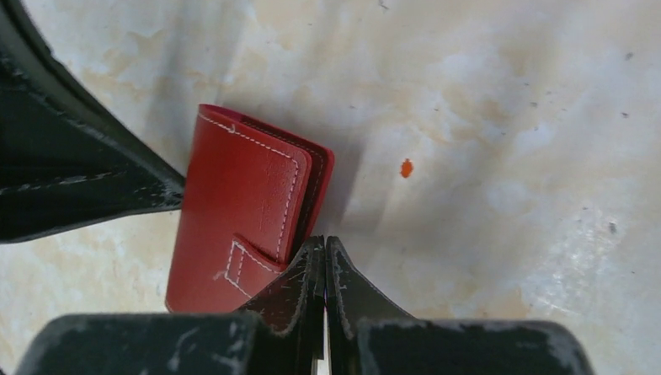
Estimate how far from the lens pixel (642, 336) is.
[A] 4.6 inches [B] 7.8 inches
A
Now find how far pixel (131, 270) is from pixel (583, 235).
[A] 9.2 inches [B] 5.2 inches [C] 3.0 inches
A
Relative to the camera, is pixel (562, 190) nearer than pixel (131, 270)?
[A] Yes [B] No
A
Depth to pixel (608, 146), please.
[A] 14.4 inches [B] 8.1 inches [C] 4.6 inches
C
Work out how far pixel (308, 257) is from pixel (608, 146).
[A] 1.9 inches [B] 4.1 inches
B
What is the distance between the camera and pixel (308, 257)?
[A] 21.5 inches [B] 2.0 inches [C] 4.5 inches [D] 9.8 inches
C
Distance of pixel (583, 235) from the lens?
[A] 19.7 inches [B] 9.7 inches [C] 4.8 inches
C
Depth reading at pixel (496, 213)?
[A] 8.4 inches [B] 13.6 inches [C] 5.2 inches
C
